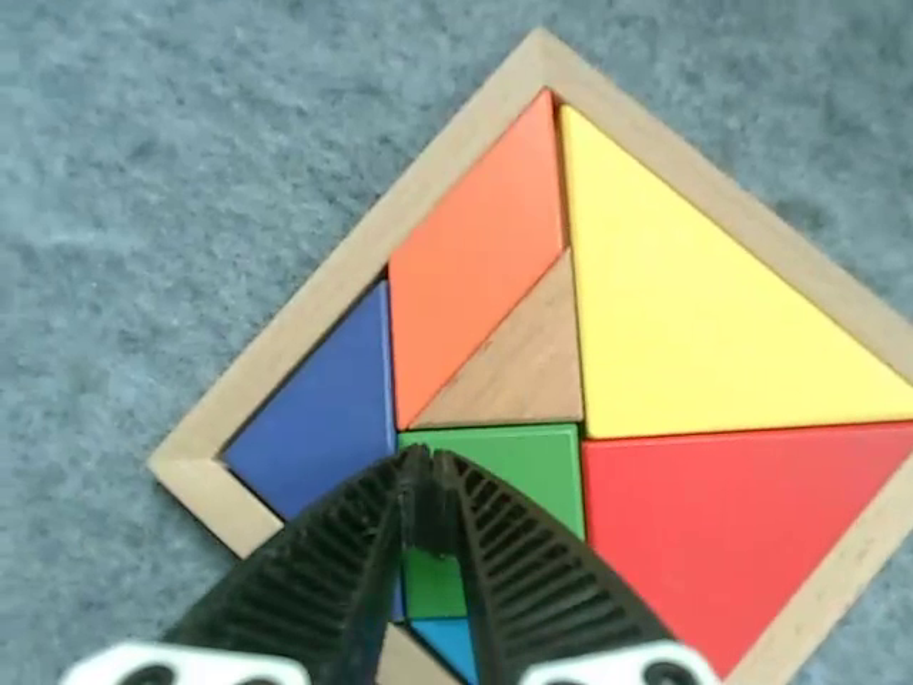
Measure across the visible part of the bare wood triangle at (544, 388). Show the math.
Real size ≈ 2.4 cm
Opposite edges: (488, 338), (578, 418)
Size in the image = √((578 − 488)² + (418 − 338)²) = 120 px
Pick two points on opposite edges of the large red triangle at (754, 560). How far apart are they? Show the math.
Real size ≈ 3.8 cm
Opposite edges: (747, 433), (759, 635)
Size in the image = √((759 − 747)² + (635 − 433)²) = 202 px
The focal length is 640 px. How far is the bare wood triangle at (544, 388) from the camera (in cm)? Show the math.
Distance = focal length × real size / size in the image = 640 × 2.4 / 120 = 12.8 cm
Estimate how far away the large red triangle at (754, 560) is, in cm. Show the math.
Distance = focal length × real size / size in the image = 640 × 3.8 / 202 = 12.0 cm
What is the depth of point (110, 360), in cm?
13.8
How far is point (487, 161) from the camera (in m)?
0.13
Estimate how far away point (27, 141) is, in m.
0.14
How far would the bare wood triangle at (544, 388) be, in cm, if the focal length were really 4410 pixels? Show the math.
Distance = focal length × real size / size in the image = 4410 × 2.4 / 120 = 88.2 cm
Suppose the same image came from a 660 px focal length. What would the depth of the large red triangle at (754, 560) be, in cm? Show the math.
Distance = focal length × real size / size in the image = 660 × 3.8 / 202 = 12.4 cm
